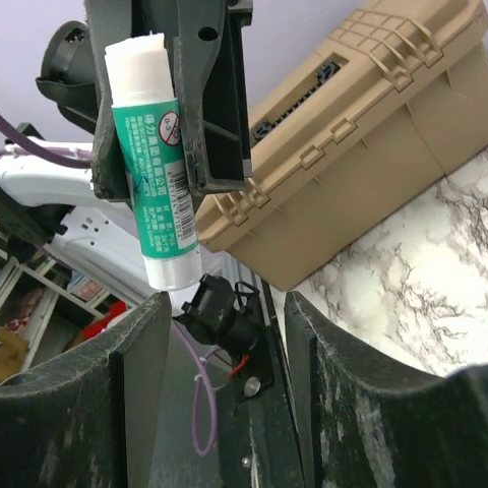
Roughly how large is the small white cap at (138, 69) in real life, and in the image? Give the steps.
Physical span ≈ 1.8 cm
Edges: (133, 37), (144, 104)
Span in pixels = √((144 - 133)² + (104 - 37)²) = 68 px
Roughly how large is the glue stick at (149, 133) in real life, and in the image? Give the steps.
Physical span ≈ 7.4 cm
Edges: (131, 39), (181, 289)
Span in pixels = √((181 - 131)² + (289 - 39)²) = 255 px
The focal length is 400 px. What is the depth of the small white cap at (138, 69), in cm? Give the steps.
Depth = focal length · physical span / span in pixels = 400 · 1.8 / 68 = 10.6 cm
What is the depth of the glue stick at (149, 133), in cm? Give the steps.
Depth = focal length · physical span / span in pixels = 400 · 7.4 / 255 = 11.6 cm
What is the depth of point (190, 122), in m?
0.120
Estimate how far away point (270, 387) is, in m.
0.559
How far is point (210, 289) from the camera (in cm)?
57.4
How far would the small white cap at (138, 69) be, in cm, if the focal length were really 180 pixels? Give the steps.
Depth = focal length · physical span / span in pixels = 180 · 1.8 / 68 = 4.8 cm
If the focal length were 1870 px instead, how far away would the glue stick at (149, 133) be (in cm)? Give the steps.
Depth = focal length · physical span / span in pixels = 1870 · 7.4 / 255 = 54.3 cm
